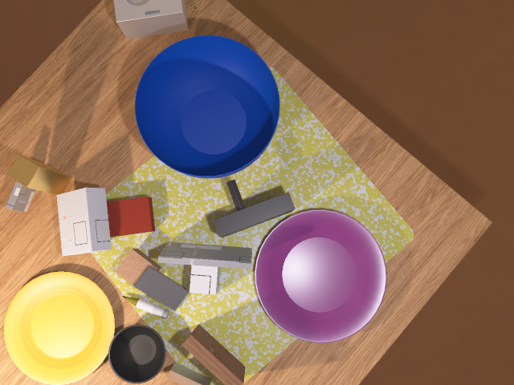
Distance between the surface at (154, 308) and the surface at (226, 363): 17.4 cm
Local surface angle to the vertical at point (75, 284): 71°
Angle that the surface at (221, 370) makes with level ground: 0°
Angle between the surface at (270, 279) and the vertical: 65°
